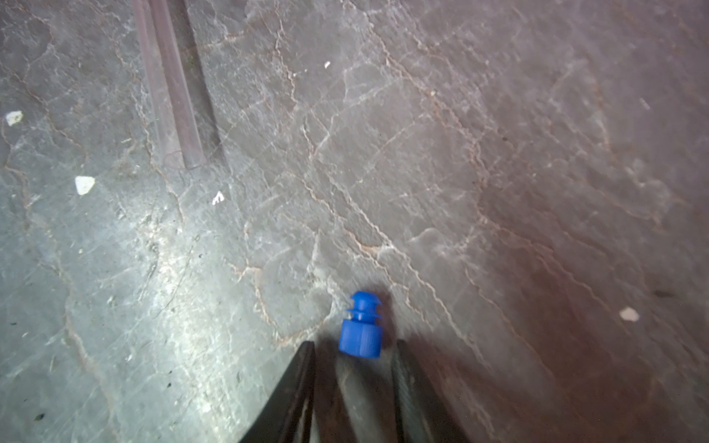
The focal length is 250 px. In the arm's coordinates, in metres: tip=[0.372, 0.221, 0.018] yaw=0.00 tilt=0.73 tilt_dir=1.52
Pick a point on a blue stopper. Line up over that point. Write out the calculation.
Blue stopper: pixel (360, 330)
Where the gripper would land: (351, 356)
Gap right in the image ≈ 0.002 m
Gap up in the image ≈ 0.012 m
Image right, in the arm's axes = (cos(yaw), sin(yaw)) = (cos(0.00), sin(0.00)) = (1.000, 0.000)
Image up, in the arm's axes = (-sin(yaw), cos(yaw)) = (0.000, 1.000)
Move = gap right * image right + gap up * image up = 0.002 * (1.000, 0.000) + 0.012 * (0.000, 1.000) = (0.002, 0.012) m
New position = tip + move = (0.372, 0.221) + (0.002, 0.012) = (0.374, 0.233) m
Distance to move = sqrt(0.002^2 + 0.012^2) = 0.012 m
Lined up before moving (within 0.02 m)? 0.012 < 0.02, so yes
